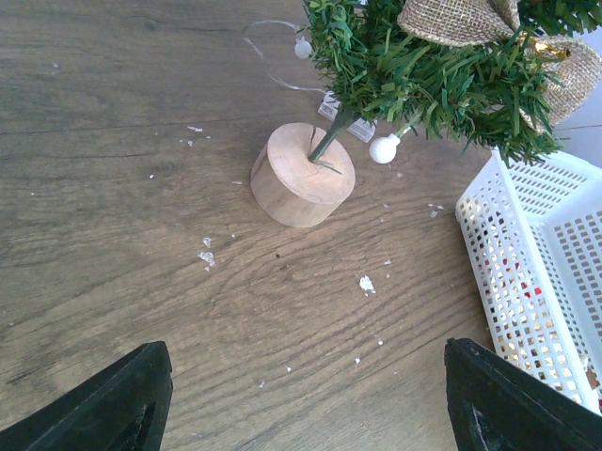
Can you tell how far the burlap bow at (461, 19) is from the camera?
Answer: 6.7 in.
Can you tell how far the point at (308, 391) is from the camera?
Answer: 11.9 in.
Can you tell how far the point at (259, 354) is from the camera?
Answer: 11.8 in.
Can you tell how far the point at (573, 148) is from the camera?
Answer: 30.6 in.
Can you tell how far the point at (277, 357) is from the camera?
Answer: 12.0 in.
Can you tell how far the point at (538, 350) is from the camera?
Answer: 13.5 in.
